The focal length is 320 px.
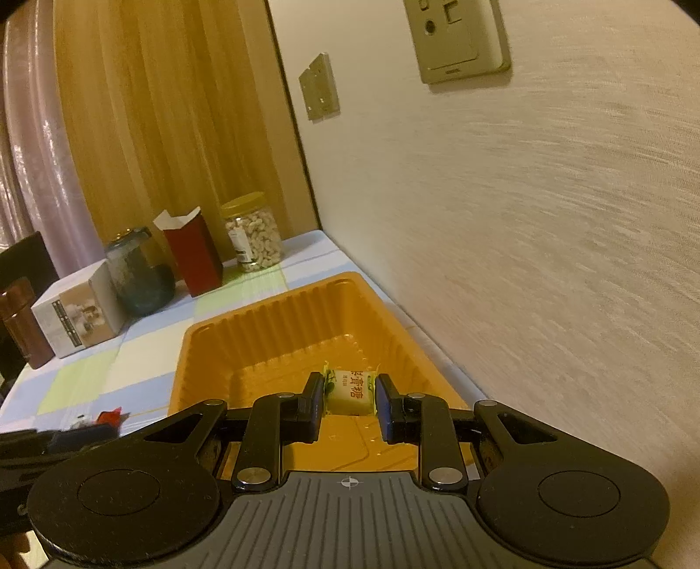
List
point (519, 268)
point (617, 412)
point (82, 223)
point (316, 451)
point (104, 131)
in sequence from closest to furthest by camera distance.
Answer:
point (617, 412)
point (519, 268)
point (316, 451)
point (104, 131)
point (82, 223)

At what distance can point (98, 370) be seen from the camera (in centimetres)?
44.4

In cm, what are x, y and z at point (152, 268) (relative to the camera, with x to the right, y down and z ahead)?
(-38.9, -6.7, 56.3)

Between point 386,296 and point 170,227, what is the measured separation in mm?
412

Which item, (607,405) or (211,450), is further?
(607,405)

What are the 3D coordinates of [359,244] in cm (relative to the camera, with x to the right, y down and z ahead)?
(1.6, -9.1, 51.3)

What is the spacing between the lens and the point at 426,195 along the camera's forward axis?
26.3 cm

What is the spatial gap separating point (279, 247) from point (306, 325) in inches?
11.88

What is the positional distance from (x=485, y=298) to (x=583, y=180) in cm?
12.9

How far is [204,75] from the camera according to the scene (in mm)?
516

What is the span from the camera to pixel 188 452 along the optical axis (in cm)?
6.1

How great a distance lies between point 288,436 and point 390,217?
30.4cm

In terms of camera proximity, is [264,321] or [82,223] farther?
[82,223]

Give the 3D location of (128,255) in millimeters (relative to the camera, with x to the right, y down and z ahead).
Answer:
(-422, -91, 523)

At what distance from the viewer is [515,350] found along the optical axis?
0.21 meters

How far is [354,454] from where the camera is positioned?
0.818ft

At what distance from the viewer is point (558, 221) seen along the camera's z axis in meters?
0.14

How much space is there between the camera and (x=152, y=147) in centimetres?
54.7

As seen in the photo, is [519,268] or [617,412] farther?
[519,268]

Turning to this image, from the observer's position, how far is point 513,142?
0.15 meters

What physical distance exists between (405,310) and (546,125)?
30.3 cm

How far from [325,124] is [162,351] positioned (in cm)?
43.8

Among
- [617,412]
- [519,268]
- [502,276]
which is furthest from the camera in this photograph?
[502,276]
